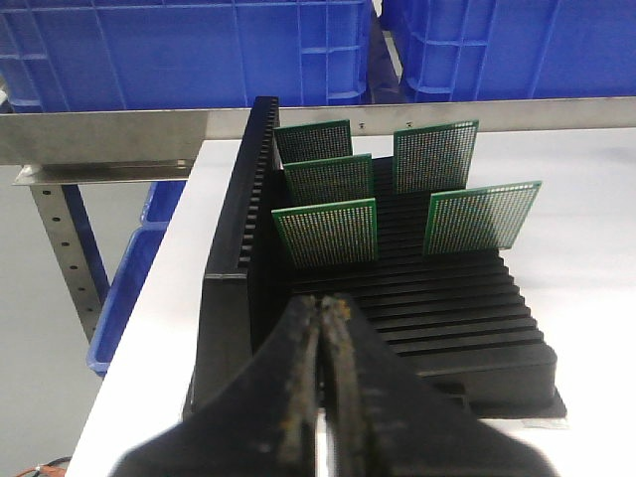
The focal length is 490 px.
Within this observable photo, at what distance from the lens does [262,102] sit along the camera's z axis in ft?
1.38

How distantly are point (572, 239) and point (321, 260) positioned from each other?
0.22 m

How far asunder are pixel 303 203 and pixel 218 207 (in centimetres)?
12.4

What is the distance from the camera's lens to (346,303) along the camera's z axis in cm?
11.6

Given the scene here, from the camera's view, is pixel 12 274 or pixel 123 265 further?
pixel 12 274

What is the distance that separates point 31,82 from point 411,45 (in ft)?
1.41

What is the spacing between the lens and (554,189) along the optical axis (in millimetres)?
469

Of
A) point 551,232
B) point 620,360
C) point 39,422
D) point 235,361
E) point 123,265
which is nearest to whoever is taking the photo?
point 235,361

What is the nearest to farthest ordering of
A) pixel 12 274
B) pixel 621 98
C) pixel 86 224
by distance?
1. pixel 621 98
2. pixel 86 224
3. pixel 12 274

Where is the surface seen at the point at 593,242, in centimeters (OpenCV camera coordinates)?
(22.2, 2.1, 39.7)

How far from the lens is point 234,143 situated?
22.52 inches

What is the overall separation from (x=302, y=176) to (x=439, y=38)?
0.29 metres

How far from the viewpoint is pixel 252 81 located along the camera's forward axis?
1.814 ft

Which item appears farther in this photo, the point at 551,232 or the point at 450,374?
the point at 551,232

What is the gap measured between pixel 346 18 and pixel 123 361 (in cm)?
38.7

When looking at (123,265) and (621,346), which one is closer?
(621,346)

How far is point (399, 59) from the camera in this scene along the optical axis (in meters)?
0.67

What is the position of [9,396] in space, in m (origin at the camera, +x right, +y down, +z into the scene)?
(-0.745, 0.433, 1.181)

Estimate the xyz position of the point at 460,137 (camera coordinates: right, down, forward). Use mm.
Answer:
(106, -59, 365)

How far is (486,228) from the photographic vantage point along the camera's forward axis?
31.4 centimetres

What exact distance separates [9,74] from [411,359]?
531 millimetres

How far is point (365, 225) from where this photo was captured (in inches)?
11.72

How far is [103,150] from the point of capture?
59.2 cm
